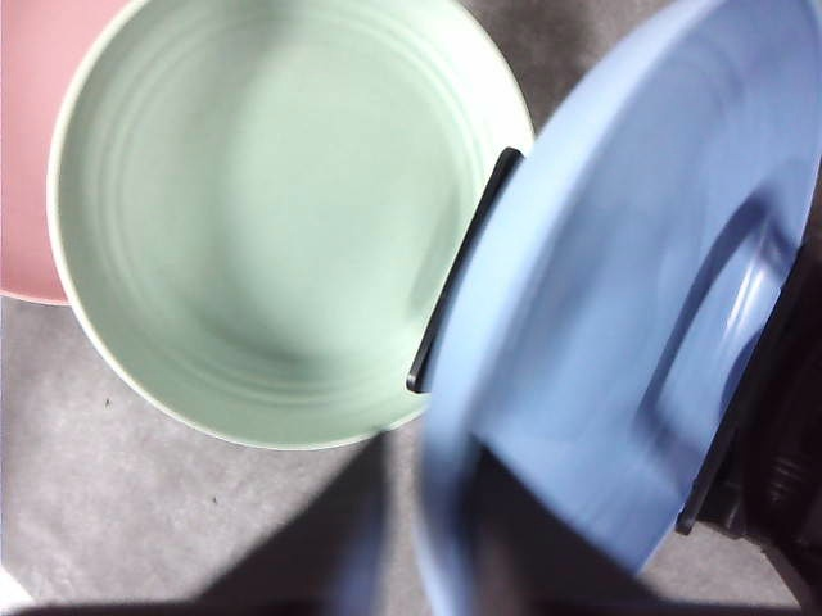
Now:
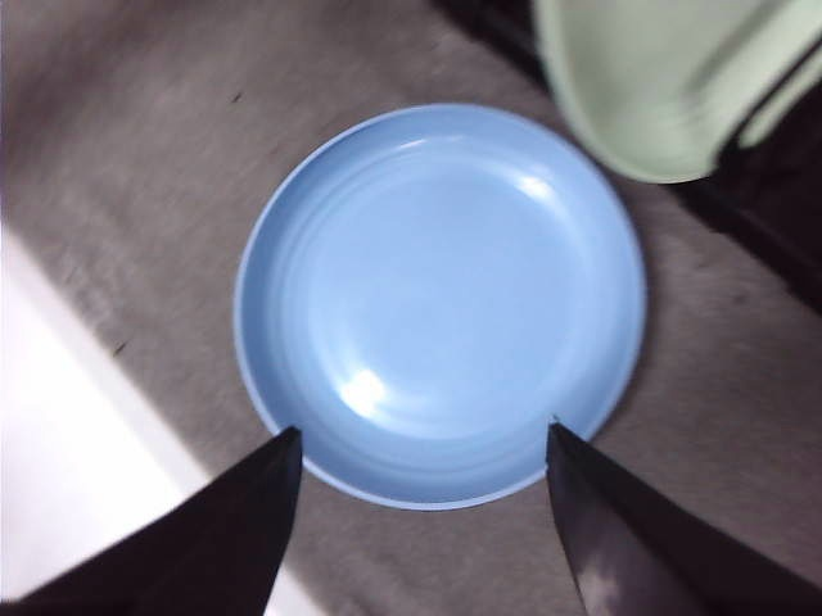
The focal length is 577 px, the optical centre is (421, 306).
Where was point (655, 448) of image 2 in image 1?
out of view
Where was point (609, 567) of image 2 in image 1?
on the gripper
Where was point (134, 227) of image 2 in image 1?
[68, 533]
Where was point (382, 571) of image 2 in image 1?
out of view
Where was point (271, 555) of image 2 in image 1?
on the gripper
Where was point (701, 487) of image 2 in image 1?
out of view
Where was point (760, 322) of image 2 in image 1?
hidden
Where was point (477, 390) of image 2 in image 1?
out of view
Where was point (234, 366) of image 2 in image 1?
out of view
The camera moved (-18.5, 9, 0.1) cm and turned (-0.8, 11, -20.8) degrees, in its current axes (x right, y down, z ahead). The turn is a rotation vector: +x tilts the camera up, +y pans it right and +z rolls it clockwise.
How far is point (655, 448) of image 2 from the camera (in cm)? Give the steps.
Match in image 1: out of view, so can't triangulate
Depth by eye ≈ 28.0 cm
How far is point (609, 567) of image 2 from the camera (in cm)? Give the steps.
Match in image 1: it moves with the camera, so can't triangulate
Depth by eye ≈ 8.8 cm
